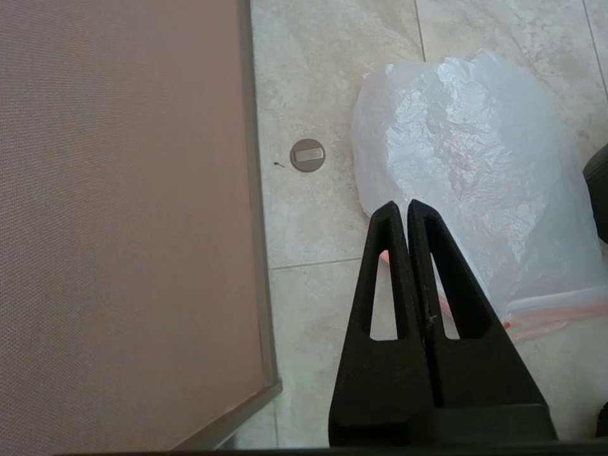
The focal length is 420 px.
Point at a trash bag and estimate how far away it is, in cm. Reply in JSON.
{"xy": [463, 147], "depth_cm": 54.0}
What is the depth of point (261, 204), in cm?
66.6
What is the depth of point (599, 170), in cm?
60.3
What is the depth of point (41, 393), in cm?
22.7
